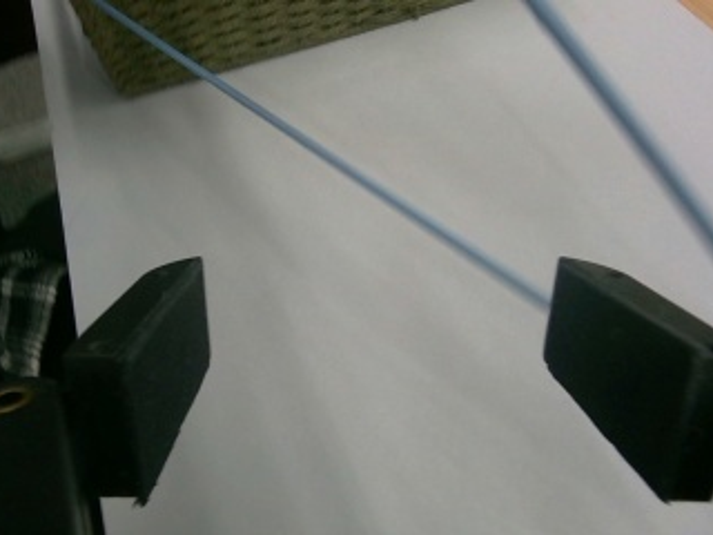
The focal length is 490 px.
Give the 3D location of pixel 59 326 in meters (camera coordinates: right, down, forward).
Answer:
(-0.202, 0.040, 0.318)

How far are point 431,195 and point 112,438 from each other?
271 millimetres

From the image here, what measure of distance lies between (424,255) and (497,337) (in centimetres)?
6.4

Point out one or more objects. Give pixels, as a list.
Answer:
- wire [364,186]

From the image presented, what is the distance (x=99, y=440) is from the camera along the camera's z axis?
0.066 m

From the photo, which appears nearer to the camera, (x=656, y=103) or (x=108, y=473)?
(x=108, y=473)

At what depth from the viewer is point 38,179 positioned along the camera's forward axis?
105.9 cm

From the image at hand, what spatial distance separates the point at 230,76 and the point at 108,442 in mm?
343

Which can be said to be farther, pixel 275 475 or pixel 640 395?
pixel 275 475

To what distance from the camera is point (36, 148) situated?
3.600 feet

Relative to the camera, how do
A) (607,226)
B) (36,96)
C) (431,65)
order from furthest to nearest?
(36,96), (431,65), (607,226)

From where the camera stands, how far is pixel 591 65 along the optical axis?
367 millimetres

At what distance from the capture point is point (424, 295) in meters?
0.284

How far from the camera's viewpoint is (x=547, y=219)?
0.307 meters

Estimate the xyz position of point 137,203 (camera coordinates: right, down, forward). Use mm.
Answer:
(-143, -41, 309)

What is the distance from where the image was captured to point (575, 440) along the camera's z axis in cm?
24.9

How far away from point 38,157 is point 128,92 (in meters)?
0.949

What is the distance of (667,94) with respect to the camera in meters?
0.354
